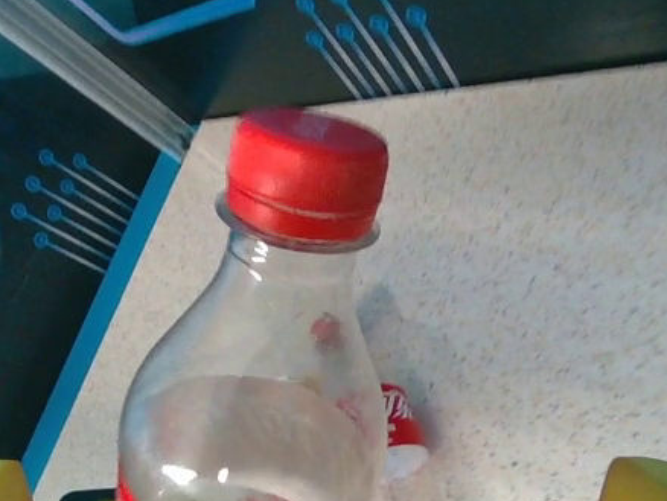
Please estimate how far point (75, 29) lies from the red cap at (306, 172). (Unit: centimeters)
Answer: 70.3 cm
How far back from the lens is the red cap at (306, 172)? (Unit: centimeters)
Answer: 10.0 cm
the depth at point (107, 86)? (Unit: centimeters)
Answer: 73.8 cm
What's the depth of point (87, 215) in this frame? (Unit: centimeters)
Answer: 74.9 cm
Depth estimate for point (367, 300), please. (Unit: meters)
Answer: 0.498 m
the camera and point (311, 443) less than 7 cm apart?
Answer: Nope
